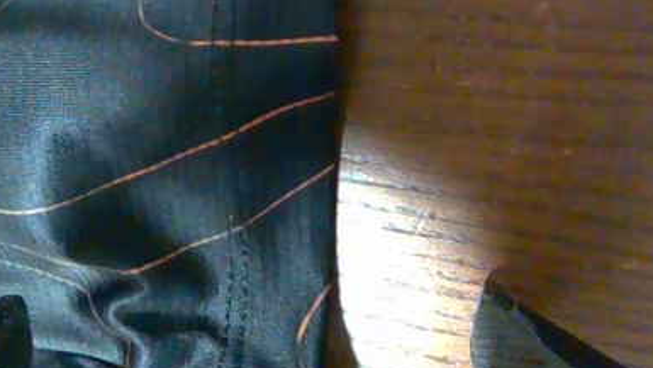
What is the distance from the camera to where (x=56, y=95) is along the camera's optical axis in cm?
8.7

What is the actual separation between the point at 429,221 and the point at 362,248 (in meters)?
0.01

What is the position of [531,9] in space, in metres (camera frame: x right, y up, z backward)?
(0.030, 0.026, -0.083)

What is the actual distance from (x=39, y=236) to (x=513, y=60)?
8.6cm

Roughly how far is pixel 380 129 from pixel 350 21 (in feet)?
0.06

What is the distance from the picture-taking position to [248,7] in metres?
0.08

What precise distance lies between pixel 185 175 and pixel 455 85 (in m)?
0.05

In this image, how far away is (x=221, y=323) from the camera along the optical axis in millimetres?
104

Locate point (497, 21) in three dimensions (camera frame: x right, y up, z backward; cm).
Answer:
(2.5, 2.4, -8.5)

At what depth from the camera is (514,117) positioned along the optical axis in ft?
0.29

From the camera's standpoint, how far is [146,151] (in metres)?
0.09

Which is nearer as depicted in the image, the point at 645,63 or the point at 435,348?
the point at 645,63

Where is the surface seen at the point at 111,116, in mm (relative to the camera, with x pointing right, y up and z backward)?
(-36, 11, -87)

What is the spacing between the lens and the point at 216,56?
0.282 feet

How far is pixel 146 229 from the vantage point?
9.7 cm

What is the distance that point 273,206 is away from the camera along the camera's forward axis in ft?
0.32

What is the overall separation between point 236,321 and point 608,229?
64mm

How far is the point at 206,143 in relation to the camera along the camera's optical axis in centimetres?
9.1

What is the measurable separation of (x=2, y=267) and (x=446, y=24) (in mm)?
98
